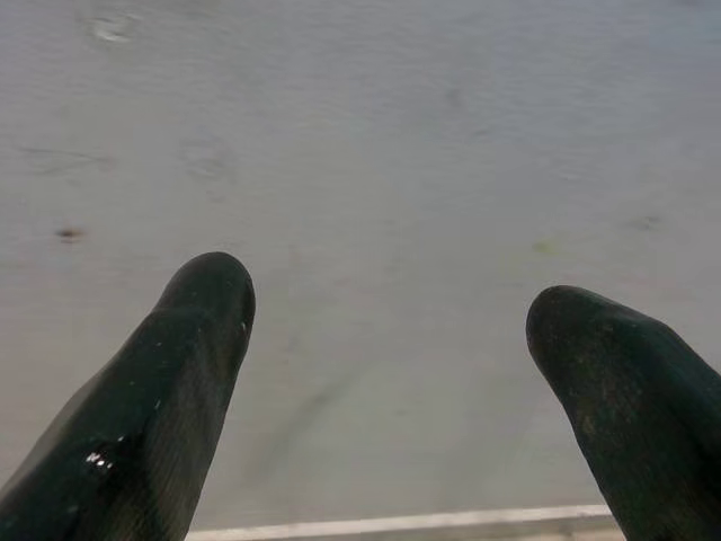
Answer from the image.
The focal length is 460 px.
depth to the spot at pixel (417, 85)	253 mm.
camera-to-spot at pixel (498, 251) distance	341 mm.
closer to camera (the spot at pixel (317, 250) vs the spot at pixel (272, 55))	The spot at pixel (272, 55).
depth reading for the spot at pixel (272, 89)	248 mm.
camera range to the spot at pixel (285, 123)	261 mm.
